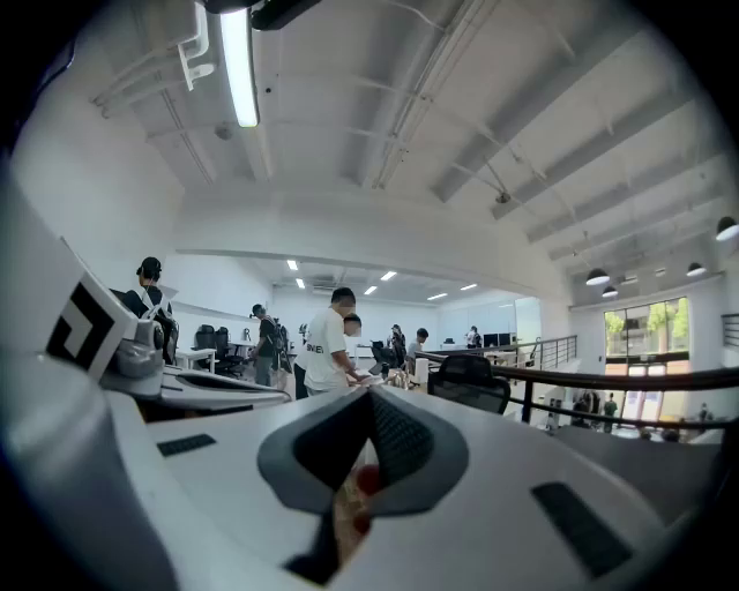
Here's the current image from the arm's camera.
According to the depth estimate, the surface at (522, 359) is 333 centimeters from the camera.
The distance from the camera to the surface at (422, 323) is 602 centimeters.
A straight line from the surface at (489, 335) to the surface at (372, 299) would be 360 centimeters long.
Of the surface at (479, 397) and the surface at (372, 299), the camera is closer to the surface at (479, 397).
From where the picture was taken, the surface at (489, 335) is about 409 centimeters away.
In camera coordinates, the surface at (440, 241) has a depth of 267 centimeters.
